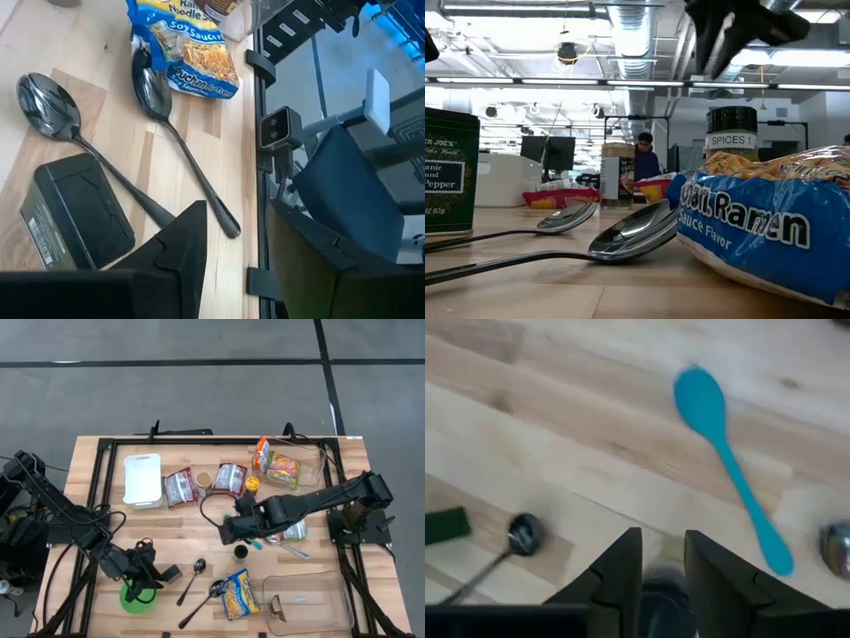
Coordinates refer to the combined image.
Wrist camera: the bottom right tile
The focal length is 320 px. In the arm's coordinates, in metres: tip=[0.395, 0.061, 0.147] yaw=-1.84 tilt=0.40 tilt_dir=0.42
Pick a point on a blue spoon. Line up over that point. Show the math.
Blue spoon: pixel (730, 465)
Spot straight below the gripper: (698, 501)
Error right in the picture ≈ 0.026 m
Error up in the picture ≈ 0.029 m
Picture right, in the arm's axes = (cos(yaw), sin(yaw)) = (cos(-1.84), sin(-1.84)) = (-0.266, -0.964)
Picture up, in the arm's axes = (-sin(yaw), cos(yaw)) = (0.964, -0.266)
Move = error right · picture right + error up · picture up = 0.026 · (-0.266, -0.964) + 0.029 · (0.964, -0.266) = (0.021, -0.033) m
New position = tip + move = (0.395, 0.061) + (0.021, -0.033) = (0.416, 0.028) m
Length of the move = √(0.021² + (-0.033)²) = 0.039 m
Lined up to begin with (within 0.02 m)? 0.039 ≥ 0.02, so no
